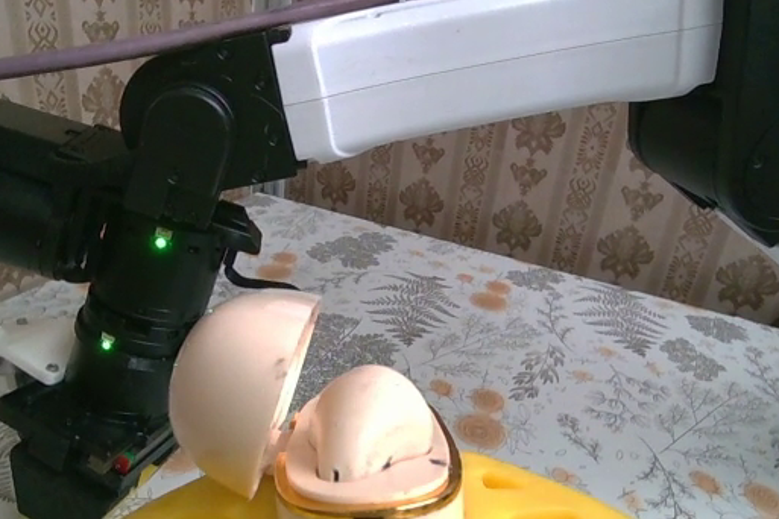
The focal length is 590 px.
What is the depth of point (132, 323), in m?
0.27
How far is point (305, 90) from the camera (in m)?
0.23
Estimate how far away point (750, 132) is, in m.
0.24
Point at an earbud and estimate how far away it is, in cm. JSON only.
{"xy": [371, 418], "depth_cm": 6.6}
